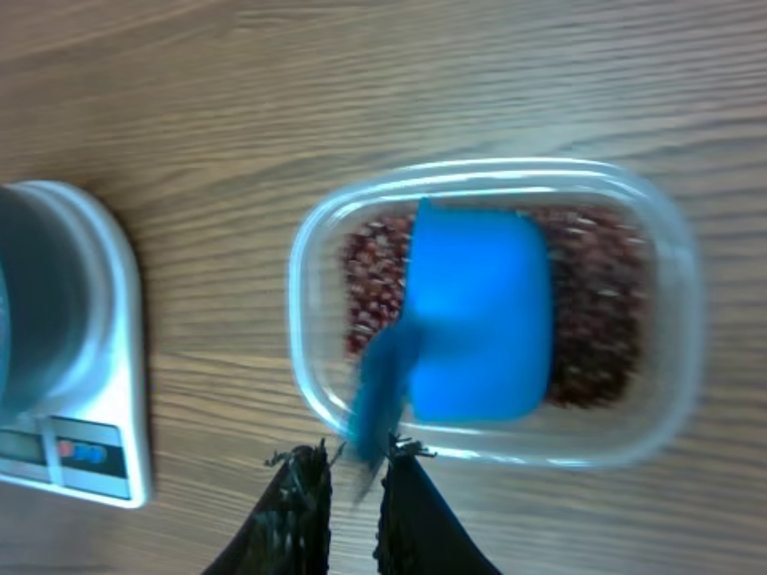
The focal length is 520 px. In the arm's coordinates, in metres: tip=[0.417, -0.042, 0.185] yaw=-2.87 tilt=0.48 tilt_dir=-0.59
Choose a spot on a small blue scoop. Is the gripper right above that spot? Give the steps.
Small blue scoop: at (492, 310)
Spot straight below the gripper: (480, 326)
Gap right in the image ≈ 0.012 m
Gap up in the image ≈ 0.018 m
Image right, in the arm's axes = (cos(yaw), sin(yaw)) = (cos(-2.87), sin(-2.87)) = (-0.963, -0.268)
Image up, in the arm's axes = (-sin(yaw), cos(yaw)) = (0.268, -0.963)
Move = gap right × image right + gap up × image up = 0.012 × (-0.963, -0.268) + 0.018 × (0.268, -0.963) = (-0.007, -0.021) m
Goal = tip + move = (0.417, -0.042) + (-0.007, -0.021) = (0.410, -0.063) m
Length of the move = √((-0.007)² + (-0.021)²) = 0.022 m
Lined up (within 0.02 m)? 0.022 ≥ 0.02, so no
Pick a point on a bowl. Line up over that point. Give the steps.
Bowl: at (611, 436)
Spot straight below the gripper: (480, 326)
Gap right in the image ≈ 0.057 m
Gap up in the image ≈ -0.030 m
Image right, in the arm's axes = (cos(yaw), sin(yaw)) = (cos(-2.87), sin(-2.87)) = (-0.963, -0.268)
Image up, in the arm's axes = (-sin(yaw), cos(yaw)) = (0.268, -0.963)
Move = gap right × image right + gap up × image up = 0.057 × (-0.963, -0.268) + (-0.030) × (0.268, -0.963) = (-0.063, 0.014) m
Goal = tip + move = (0.417, -0.042) + (-0.063, 0.014) = (0.354, -0.028) m
Length of the move = √((-0.063)² + 0.014²) = 0.065 m
Lined up already (within 0.02 m)? 0.065 ≥ 0.02, so no
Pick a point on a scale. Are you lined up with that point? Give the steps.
Scale: at (71, 449)
Spot straight below the gripper: (480, 326)
Gap right in the image ≈ -0.277 m
Gap up in the image ≈ -0.100 m
Image right, in the arm's axes = (cos(yaw), sin(yaw)) = (cos(-2.87), sin(-2.87)) = (-0.963, -0.268)
Image up, in the arm's axes = (-sin(yaw), cos(yaw)) = (0.268, -0.963)
Move = gap right × image right + gap up × image up = -0.277 × (-0.963, -0.268) + (-0.100) × (0.268, -0.963) = (0.240, 0.171) m
Goal = tip + move = (0.417, -0.042) + (0.240, 0.171) = (0.657, 0.129) m
Length of the move = √(0.240² + 0.171²) = 0.295 m
Lined up (within 0.02 m)? 0.295 ≥ 0.02, so no
